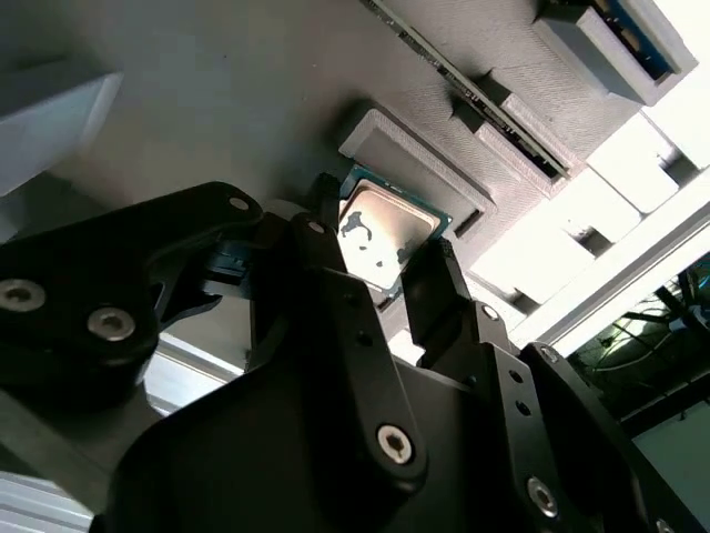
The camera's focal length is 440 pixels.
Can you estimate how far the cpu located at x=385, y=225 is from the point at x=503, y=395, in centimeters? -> They're about 7.3 centimeters apart.
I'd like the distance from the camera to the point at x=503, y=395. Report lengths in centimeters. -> Estimated at 8.6 centimeters.
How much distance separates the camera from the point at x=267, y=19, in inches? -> 5.2 inches, roughly.
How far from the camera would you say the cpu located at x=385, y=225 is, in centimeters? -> Roughly 14.5 centimeters from the viewpoint.
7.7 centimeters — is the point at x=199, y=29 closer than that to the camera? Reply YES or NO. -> NO.
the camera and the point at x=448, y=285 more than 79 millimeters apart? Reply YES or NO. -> YES.
